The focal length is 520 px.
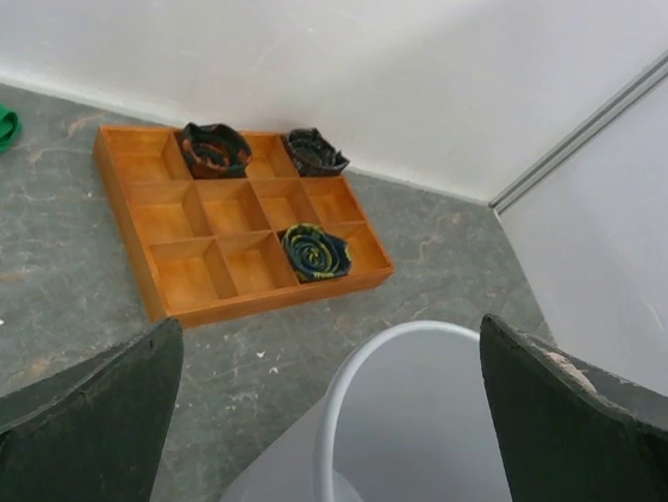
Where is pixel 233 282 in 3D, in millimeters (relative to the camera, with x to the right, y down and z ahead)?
(-116, 36, 596)

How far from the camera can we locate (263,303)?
24.21 inches

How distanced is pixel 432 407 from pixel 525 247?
2.321 feet

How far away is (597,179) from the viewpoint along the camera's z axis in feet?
3.160

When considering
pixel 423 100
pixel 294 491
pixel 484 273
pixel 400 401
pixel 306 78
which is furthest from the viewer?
pixel 484 273

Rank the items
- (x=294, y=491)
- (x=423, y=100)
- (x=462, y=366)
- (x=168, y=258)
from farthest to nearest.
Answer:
(x=423, y=100) > (x=168, y=258) > (x=462, y=366) > (x=294, y=491)

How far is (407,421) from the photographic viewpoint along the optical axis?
471 mm

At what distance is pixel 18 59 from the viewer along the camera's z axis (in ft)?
2.091

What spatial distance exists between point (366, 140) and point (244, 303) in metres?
0.424

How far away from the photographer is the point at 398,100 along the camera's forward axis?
83.7cm

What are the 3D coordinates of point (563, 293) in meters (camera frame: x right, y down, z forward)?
(0.442, 0.083, 0.985)

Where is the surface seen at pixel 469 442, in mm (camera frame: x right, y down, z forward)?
(121, 171, 454)

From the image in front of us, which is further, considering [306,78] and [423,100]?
[423,100]

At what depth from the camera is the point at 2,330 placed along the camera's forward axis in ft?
1.570

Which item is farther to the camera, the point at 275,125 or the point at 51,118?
the point at 275,125

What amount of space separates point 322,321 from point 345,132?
1.131 ft

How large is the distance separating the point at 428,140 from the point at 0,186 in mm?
659

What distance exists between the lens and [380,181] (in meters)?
0.936

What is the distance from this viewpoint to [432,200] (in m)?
0.992

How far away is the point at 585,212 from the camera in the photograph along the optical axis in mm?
975

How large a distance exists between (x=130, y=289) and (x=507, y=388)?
20.42 inches

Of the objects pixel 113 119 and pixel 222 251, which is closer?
pixel 222 251

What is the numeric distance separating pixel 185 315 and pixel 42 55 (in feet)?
1.261
